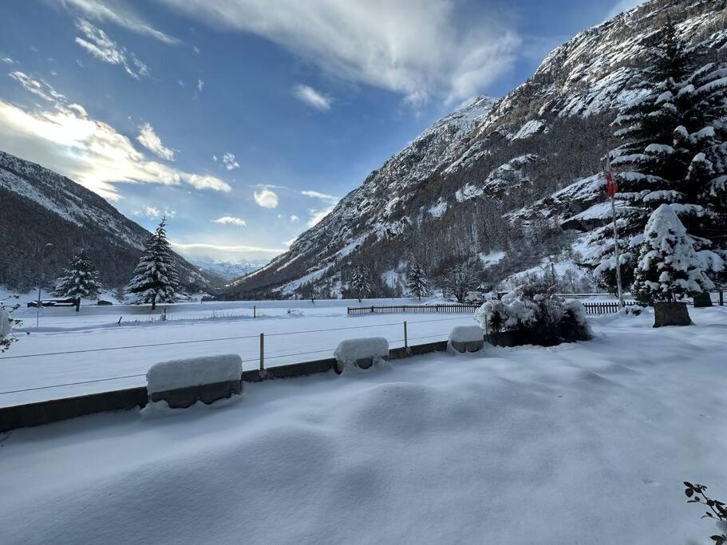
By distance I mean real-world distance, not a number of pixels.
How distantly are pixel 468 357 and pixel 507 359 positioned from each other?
3.13 ft

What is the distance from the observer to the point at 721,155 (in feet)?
46.3

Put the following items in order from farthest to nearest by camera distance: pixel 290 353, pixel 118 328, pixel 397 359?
pixel 118 328 → pixel 290 353 → pixel 397 359

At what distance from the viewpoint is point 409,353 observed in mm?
8516

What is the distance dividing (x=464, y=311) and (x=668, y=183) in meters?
18.6

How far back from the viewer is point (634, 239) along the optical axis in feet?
49.8

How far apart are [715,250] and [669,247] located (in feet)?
15.7

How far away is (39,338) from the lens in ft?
55.6

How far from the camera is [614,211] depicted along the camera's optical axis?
643 inches

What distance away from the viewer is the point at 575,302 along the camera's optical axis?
1089cm

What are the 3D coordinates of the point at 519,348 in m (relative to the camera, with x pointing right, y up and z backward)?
(4.79, -2.32, -9.82)

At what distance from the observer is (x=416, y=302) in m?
49.7

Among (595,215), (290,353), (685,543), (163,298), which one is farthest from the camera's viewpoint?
(595,215)

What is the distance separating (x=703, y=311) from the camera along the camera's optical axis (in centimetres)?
1516

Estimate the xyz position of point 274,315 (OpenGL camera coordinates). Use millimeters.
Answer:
(-8512, -4141, -30812)

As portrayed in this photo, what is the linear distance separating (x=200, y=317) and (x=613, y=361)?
100 feet

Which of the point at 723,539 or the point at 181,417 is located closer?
the point at 723,539

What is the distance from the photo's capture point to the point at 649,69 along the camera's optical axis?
15.7 metres

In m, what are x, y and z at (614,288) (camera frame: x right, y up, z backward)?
(14.11, -0.90, -18.06)

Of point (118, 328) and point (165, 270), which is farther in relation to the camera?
point (165, 270)

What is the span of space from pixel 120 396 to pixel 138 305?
122 ft

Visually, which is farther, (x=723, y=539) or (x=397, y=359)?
(x=397, y=359)

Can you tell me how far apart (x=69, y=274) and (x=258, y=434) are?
180ft
